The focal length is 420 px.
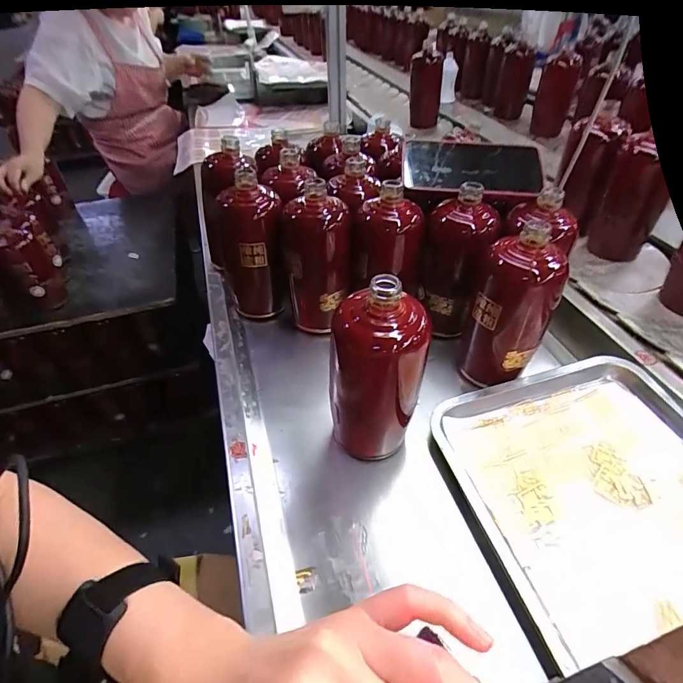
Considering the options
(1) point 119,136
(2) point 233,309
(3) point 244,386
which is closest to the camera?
(3) point 244,386

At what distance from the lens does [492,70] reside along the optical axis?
1.298 m

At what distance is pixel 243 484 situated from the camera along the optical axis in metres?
0.400

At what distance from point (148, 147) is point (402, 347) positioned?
4.492 feet

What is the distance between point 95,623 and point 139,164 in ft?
4.532

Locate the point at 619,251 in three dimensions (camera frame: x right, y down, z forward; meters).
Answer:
(0.442, -0.142, 0.667)

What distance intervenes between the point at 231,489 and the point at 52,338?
32.28 inches

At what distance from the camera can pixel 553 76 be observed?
101.1 cm

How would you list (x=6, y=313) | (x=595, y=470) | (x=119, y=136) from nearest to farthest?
1. (x=595, y=470)
2. (x=6, y=313)
3. (x=119, y=136)

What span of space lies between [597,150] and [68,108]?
3.767 feet

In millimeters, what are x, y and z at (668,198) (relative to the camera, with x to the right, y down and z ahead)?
(465, -203, 596)

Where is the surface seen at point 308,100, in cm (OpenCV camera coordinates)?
(-11.0, -79.3, 138.3)

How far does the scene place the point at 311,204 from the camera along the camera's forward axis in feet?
1.571

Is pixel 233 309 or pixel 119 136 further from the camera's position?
pixel 119 136

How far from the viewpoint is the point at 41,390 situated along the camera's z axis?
990mm

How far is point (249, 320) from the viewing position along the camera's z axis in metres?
0.594

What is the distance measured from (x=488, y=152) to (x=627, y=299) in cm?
28.6

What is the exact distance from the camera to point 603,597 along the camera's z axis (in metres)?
0.325

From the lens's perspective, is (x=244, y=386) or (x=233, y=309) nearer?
(x=244, y=386)

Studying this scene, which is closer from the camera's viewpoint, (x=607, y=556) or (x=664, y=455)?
(x=607, y=556)

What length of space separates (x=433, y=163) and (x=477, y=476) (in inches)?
14.26

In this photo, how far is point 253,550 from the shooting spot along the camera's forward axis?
1.165ft

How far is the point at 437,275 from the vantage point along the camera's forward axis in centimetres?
52.8
